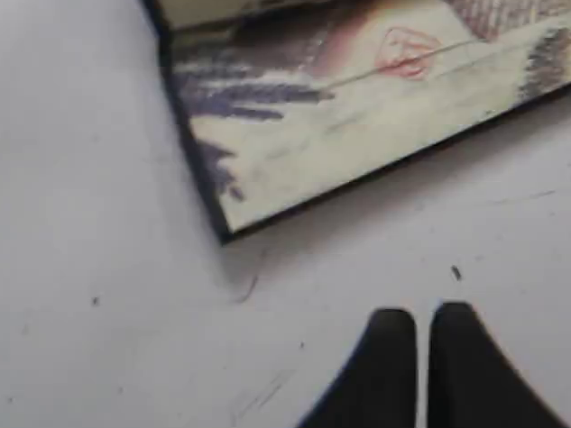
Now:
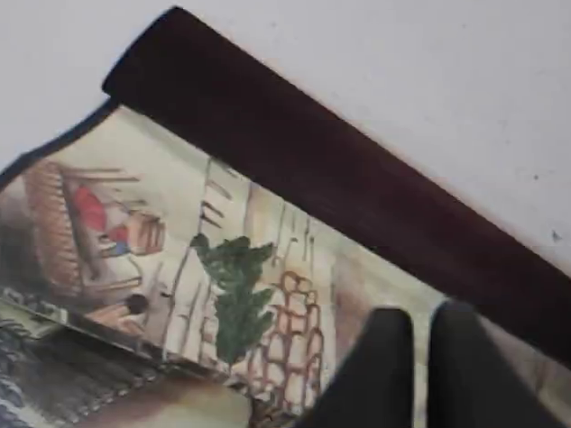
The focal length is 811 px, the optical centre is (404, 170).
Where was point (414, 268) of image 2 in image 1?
out of view
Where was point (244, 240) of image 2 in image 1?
out of view
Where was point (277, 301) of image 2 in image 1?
out of view
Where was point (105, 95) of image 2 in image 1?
out of view
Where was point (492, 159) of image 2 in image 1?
out of view
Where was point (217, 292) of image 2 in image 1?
out of view
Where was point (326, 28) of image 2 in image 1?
out of view
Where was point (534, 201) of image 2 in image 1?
out of view
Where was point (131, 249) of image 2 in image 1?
out of view
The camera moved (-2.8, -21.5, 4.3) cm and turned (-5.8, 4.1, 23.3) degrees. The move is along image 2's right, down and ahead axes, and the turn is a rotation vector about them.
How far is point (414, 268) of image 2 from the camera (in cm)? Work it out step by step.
In image 1: out of view, so can't triangulate
Depth by eye ~ 20.9 cm
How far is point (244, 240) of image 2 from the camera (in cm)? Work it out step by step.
In image 1: out of view, so can't triangulate
Depth by eye ~ 21.2 cm
